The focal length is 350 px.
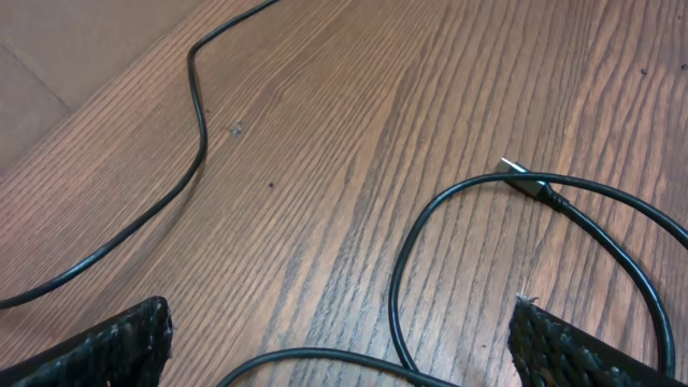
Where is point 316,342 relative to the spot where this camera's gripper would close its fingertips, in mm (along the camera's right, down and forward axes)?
(-13, 41, 80)

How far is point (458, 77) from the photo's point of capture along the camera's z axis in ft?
0.865

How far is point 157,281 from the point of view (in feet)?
0.672

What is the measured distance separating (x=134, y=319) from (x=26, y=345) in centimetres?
18.2

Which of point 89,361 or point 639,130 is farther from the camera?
point 639,130

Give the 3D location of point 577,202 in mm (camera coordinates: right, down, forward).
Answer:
(132, 5, 196)

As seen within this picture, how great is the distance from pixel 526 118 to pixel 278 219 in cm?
17.7

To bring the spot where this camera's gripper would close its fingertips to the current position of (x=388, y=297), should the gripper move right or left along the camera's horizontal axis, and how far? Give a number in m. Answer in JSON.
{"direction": "right", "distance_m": 0.024}

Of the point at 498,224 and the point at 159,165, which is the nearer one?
the point at 498,224

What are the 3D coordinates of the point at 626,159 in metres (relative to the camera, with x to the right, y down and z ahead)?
(0.168, -0.020, 0.207)

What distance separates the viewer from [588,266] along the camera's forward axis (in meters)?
0.177

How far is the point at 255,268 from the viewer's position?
0.201 meters

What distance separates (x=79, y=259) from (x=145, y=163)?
77mm

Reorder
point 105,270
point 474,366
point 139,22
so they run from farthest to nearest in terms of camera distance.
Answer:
point 139,22
point 105,270
point 474,366

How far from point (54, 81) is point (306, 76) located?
210 mm

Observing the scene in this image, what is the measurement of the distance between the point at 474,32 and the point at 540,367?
279 mm

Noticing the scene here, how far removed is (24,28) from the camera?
262mm

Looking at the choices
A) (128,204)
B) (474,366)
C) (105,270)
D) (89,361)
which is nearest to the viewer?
(89,361)

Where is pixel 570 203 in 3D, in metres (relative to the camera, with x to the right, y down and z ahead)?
(0.128, 0.006, 0.197)

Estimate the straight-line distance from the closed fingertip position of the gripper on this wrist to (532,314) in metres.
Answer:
0.048

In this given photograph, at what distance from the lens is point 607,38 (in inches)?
10.45

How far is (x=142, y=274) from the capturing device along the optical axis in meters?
0.208

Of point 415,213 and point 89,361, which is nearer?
point 89,361

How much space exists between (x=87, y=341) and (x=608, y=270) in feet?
0.698

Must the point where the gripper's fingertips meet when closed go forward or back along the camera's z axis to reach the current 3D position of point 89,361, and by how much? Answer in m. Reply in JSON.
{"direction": "back", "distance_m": 0.029}

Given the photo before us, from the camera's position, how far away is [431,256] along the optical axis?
191 millimetres

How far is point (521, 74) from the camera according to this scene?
0.257m
